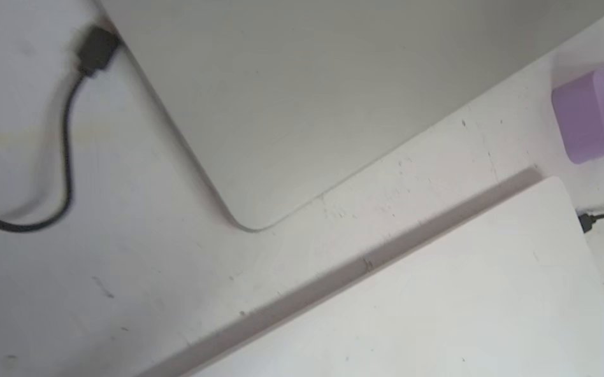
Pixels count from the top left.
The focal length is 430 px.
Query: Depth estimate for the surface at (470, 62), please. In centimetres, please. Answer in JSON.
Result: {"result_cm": 22.2}
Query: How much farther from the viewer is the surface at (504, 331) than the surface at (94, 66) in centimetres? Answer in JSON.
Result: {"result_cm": 3.2}
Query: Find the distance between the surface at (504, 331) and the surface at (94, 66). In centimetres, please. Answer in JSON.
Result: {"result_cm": 20.3}
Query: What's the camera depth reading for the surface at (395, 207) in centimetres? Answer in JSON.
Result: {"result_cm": 20.4}
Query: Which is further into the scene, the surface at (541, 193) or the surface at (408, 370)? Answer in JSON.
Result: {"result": "surface at (541, 193)"}
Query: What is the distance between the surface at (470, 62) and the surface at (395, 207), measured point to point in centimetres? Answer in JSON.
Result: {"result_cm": 9.0}
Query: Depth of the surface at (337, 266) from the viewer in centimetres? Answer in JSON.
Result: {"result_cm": 18.9}
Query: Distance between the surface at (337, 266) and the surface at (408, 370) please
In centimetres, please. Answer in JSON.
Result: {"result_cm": 5.1}
